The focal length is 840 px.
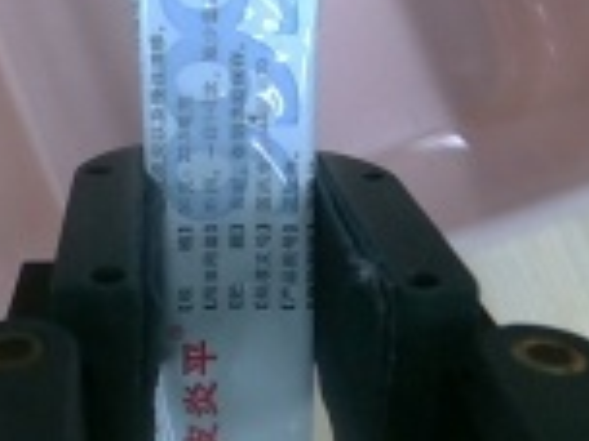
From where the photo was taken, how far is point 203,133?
92 mm

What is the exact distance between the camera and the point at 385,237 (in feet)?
0.286

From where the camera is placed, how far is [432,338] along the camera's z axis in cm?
7.9

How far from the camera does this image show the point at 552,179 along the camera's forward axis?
6.27 inches

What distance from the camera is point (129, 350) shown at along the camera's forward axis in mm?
77

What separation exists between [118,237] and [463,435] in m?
0.037

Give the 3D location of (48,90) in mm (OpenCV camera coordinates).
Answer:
(-76, -40, 252)

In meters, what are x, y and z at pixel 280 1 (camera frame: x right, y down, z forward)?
(-0.002, -0.024, 0.090)

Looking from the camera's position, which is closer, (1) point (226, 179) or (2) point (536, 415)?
(2) point (536, 415)

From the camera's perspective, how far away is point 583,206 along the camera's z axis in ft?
0.465

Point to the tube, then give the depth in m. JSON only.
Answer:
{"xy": [230, 13], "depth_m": 0.090}

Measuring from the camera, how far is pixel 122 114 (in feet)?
0.838

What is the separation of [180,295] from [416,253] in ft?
0.090

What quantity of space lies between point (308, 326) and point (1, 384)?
0.137ft

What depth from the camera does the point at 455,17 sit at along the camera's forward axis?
0.254 meters

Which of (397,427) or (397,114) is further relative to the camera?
(397,114)

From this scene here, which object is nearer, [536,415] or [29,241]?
[536,415]
